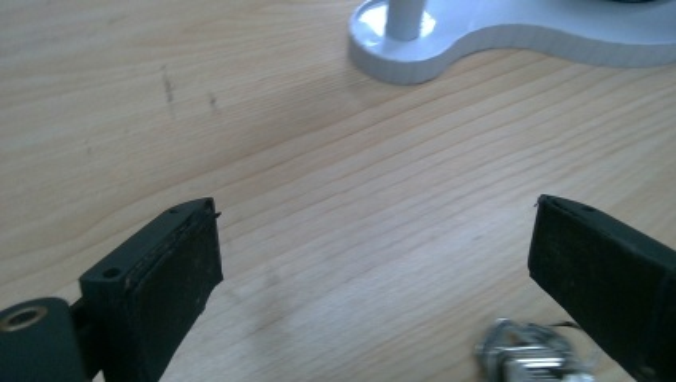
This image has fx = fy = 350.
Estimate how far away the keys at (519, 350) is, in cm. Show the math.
Real size ≈ 3.4 cm
Opposite edges: (475, 350), (574, 350)
Size in the image = 574 − 475 = 99 px
Distance = focal length × real size / size in the image = 350 × 3.4 / 99 = 12.0 cm
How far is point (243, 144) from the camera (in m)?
0.17
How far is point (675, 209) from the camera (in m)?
0.15
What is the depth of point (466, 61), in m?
0.19
